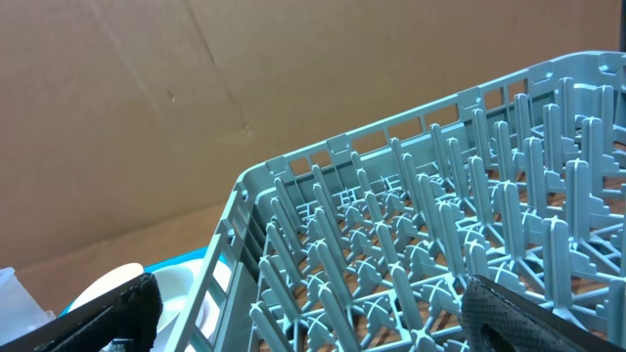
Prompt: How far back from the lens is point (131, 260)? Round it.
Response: Close to 58 centimetres.

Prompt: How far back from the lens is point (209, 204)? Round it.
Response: Close to 67 centimetres.

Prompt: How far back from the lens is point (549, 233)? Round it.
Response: Close to 21 centimetres.

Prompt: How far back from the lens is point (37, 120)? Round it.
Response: Close to 60 centimetres.

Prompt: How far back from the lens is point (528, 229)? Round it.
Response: Close to 29 centimetres.

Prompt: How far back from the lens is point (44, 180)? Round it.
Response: Close to 65 centimetres.

